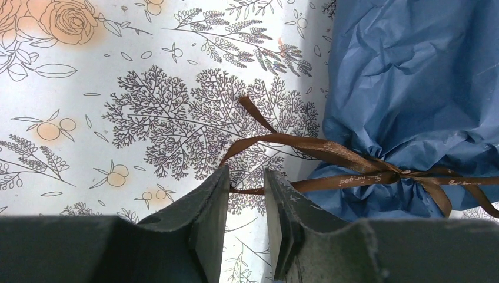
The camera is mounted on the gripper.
Would a gripper starting at the left edge of the image have more or less risk of hitting the blue paper at (411, 114) than one at the right edge? Answer: Less
Pushing it toward the image centre, which direction does the brown ribbon at (378, 172) go: left or right? Answer: Left
If a hand at the photo's centre retreats from the brown ribbon at (378, 172), does it go left or right? Answer: Left
Would the blue paper at (411, 114) be left of centre in a horizontally flipped copy of this image? Answer: Yes
